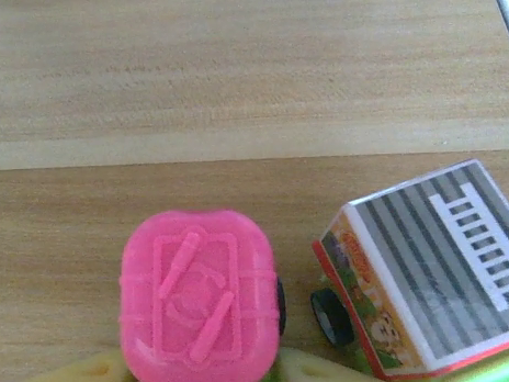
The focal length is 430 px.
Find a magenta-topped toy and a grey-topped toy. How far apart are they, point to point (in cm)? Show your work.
Magenta-topped toy: pixel (198, 301), depth ≈ 6.7 cm
Grey-topped toy: pixel (439, 270), depth ≈ 6.7 cm
Offset across the image ≈ 3.8 cm
Depth offset = 6.7 − 6.7 = 0.0 cm
Straight-line distance = √(offset across the image² + depth offset²) = √(3.8² + 0.0²) = 3.8 cm
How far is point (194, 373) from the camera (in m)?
0.07
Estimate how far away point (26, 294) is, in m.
0.11
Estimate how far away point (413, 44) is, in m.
0.13
